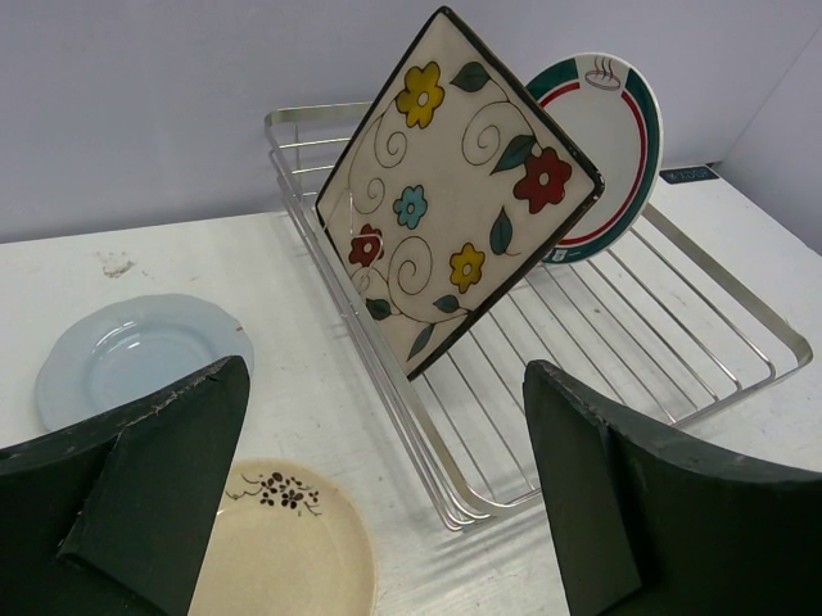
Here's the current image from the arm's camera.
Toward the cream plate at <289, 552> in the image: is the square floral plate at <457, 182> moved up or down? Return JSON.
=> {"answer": "down"}
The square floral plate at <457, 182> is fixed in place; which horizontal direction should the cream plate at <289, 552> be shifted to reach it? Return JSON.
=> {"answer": "right"}
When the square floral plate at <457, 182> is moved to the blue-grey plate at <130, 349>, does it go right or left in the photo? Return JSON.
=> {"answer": "left"}
